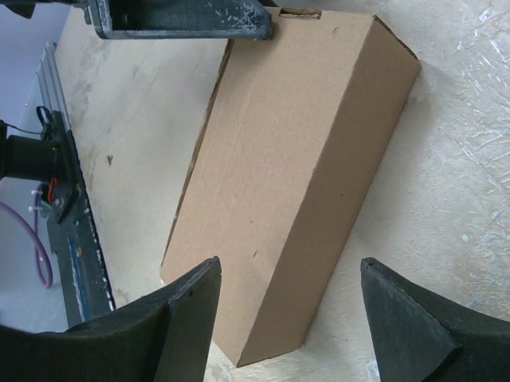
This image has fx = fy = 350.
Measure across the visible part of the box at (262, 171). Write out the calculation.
Actual size: about 10.6 cm
Edge pixels: (198, 144), (358, 213)
Size in the image = sqrt((358 - 198)^2 + (213 - 144)^2) = 174 px
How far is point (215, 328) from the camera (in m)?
0.19
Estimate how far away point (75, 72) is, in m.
0.56
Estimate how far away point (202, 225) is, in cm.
20.7
